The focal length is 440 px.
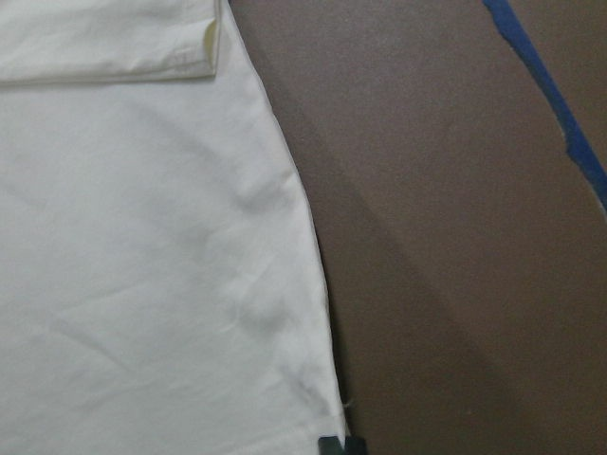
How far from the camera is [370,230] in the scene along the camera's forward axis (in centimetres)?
20.4

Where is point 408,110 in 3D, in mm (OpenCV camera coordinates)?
(49, -55, 209)

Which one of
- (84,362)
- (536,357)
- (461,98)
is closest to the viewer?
(536,357)

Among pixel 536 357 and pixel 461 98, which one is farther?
pixel 461 98

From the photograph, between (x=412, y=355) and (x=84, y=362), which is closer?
(x=412, y=355)

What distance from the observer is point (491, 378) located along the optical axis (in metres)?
0.183

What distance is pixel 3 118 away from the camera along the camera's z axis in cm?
26.0

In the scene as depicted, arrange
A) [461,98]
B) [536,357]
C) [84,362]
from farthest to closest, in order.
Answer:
[84,362], [461,98], [536,357]

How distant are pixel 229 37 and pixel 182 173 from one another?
0.255 ft

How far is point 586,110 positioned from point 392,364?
0.460 feet

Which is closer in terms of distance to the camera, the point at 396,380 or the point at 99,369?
the point at 396,380

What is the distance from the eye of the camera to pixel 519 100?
19.8cm

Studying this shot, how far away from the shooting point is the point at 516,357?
0.599 feet

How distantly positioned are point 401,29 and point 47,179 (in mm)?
208

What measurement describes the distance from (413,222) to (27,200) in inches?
8.37

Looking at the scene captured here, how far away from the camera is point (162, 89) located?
0.788ft

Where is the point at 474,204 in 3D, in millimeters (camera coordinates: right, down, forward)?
(76, -10, 196)

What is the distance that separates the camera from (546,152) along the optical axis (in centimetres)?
19.2

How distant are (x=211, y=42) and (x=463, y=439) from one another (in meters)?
0.227

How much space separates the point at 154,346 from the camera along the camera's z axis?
0.719 feet

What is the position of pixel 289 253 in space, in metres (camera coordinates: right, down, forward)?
(-0.007, 0.013, 0.209)

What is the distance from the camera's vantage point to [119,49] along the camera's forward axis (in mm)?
251

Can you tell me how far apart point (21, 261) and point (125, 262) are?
2.59 inches
